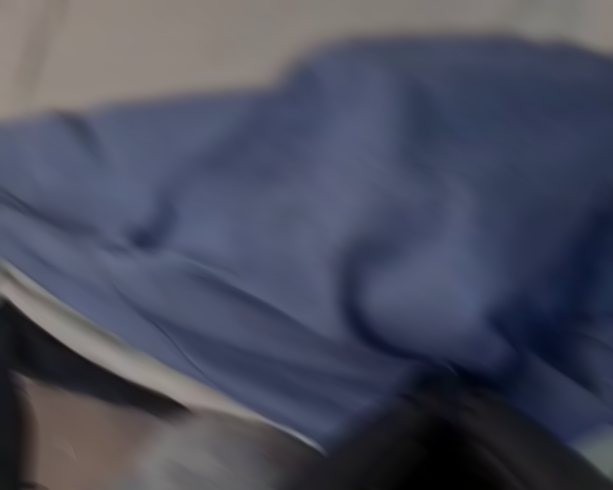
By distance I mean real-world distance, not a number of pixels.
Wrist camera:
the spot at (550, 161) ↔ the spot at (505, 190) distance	0.021 meters
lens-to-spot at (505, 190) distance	0.122 meters
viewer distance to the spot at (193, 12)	0.322 meters
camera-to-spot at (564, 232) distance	0.119 meters
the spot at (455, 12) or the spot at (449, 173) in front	The spot at (449, 173)
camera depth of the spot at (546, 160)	0.124 meters
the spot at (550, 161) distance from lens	0.123 meters
